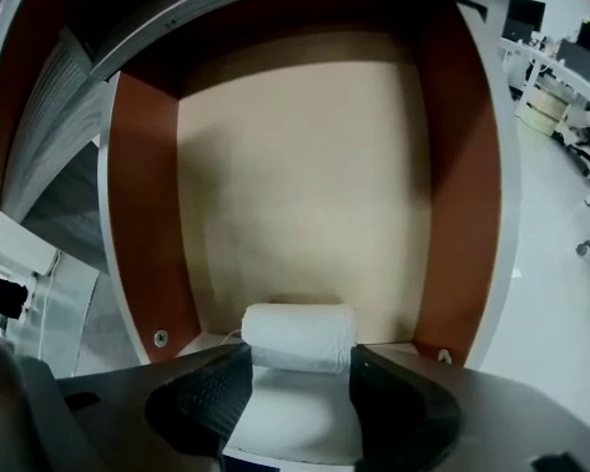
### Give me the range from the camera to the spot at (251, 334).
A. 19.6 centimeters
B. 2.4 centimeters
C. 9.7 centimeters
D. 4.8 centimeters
C

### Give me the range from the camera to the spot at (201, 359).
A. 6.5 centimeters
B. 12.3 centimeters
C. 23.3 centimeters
A

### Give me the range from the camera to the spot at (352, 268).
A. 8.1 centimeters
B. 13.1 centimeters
B

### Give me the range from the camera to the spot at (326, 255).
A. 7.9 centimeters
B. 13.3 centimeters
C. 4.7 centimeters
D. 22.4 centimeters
B

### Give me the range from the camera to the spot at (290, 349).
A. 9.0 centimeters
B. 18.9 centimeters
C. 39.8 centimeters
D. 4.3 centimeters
A

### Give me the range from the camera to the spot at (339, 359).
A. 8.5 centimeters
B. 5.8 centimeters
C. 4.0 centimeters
A

